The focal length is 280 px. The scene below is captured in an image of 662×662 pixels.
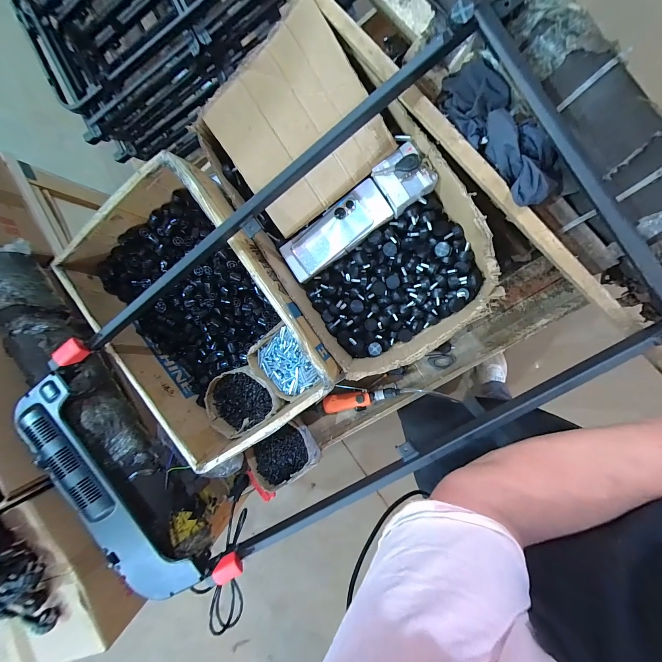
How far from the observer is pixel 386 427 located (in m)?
1.469

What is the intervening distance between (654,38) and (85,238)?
1813mm

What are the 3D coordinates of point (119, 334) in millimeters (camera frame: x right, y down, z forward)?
(-404, 7, 540)

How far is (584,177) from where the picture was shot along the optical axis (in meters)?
0.354

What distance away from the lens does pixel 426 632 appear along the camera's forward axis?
0.177m

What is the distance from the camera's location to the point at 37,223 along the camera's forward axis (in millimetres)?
765

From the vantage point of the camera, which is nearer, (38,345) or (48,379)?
(48,379)

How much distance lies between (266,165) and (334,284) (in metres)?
0.255

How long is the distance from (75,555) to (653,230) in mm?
1133

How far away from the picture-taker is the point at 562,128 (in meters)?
0.353

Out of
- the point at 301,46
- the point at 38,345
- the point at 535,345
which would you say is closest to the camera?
the point at 301,46

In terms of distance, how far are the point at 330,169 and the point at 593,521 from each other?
0.575 m

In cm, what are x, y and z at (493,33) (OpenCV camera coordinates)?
(19.9, -36.5, 34.7)

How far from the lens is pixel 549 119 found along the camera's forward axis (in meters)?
0.354

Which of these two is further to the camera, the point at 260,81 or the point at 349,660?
the point at 260,81

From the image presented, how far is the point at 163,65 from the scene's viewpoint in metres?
1.187

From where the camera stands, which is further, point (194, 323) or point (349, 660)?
point (194, 323)

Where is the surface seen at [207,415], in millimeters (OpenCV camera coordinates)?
(-280, 191, 640)

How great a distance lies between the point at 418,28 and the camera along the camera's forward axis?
1.446 feet

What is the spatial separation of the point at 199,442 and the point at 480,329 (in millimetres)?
655

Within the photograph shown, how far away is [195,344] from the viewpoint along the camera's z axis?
0.679 meters

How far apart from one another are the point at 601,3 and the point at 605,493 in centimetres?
160.2

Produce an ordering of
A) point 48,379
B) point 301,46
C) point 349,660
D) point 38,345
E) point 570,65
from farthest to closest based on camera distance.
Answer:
point 38,345
point 48,379
point 301,46
point 570,65
point 349,660
